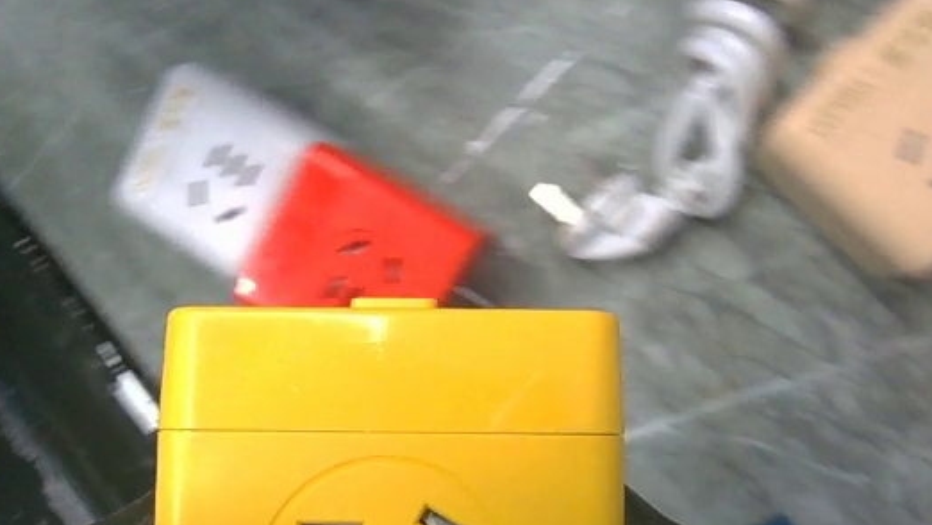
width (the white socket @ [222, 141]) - 54 mm
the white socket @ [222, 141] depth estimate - 253 mm
